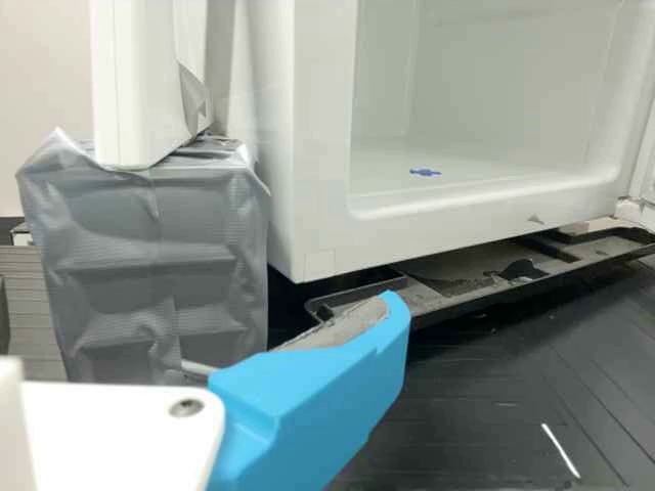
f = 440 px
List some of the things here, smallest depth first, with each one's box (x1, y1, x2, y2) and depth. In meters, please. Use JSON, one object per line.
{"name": "gray taped box", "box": [16, 130, 269, 384], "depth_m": 0.189}
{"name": "white refrigerator", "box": [92, 0, 655, 282], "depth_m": 0.569}

